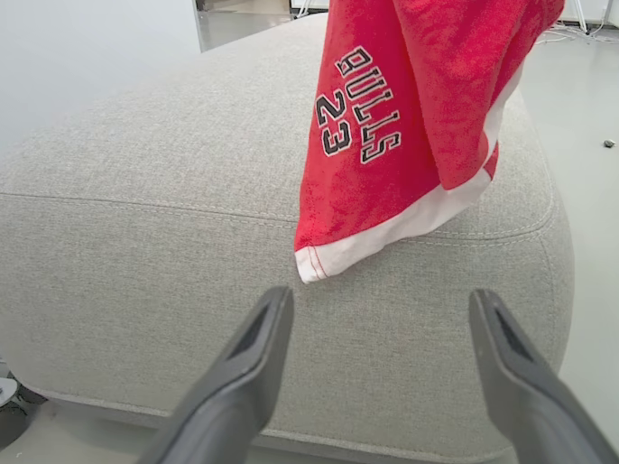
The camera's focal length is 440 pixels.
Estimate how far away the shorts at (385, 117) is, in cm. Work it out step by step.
Actual size ≈ 10.5 cm
Edge pixels: (313, 107), (498, 135)
Apparent size = √((498 - 313)² + (135 - 107)²) = 187 px
Distance from the camera = focal length × actual size / apparent size = 440 × 10.5 / 187 = 24.7 cm
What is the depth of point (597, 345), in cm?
67.8
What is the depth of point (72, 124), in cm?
39.6
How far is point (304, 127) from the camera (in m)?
0.380
